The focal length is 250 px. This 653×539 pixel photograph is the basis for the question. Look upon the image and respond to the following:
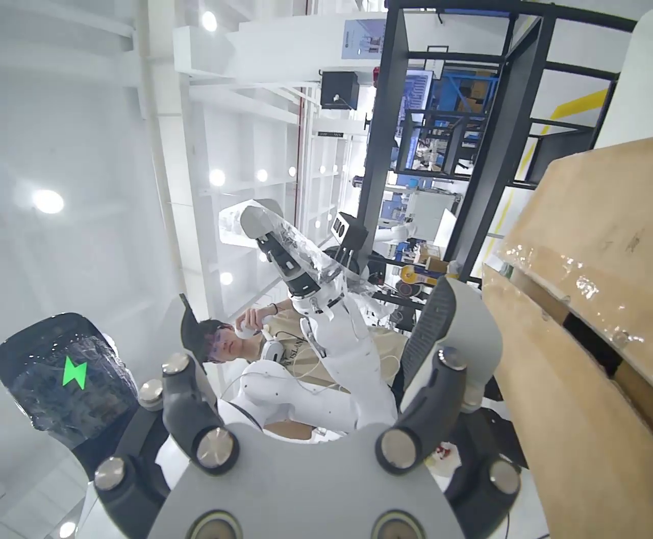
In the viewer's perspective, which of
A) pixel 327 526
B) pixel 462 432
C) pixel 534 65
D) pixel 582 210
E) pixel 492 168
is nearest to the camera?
pixel 327 526

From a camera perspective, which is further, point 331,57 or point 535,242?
point 331,57

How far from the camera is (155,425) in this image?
70mm

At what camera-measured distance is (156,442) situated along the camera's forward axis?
6.8 cm

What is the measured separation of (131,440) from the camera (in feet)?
0.212

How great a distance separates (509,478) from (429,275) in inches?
29.69

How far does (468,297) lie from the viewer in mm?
88

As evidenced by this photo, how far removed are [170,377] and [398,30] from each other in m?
0.810

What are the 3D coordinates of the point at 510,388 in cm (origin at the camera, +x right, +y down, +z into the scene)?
(18.2, 12.1, 23.4)

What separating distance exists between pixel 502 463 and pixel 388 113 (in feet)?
2.637

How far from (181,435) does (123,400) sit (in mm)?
477

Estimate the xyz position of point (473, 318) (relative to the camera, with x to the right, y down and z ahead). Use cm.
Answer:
(5.0, 1.8, 8.3)

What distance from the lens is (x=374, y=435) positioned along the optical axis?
0.193ft

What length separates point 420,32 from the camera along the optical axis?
2435mm

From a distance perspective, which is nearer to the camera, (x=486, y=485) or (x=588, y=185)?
(x=486, y=485)

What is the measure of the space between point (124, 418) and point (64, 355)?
136mm

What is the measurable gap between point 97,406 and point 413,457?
0.503m

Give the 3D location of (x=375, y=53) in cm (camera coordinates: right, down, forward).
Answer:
(56.2, -233.8, 261.9)

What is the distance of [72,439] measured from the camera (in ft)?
1.075

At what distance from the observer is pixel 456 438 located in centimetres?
7.2

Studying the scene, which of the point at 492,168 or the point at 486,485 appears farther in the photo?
the point at 492,168

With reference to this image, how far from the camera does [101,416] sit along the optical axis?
13.88 inches

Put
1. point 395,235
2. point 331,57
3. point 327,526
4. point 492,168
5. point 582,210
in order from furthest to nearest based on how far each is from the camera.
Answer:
point 331,57 → point 395,235 → point 492,168 → point 582,210 → point 327,526
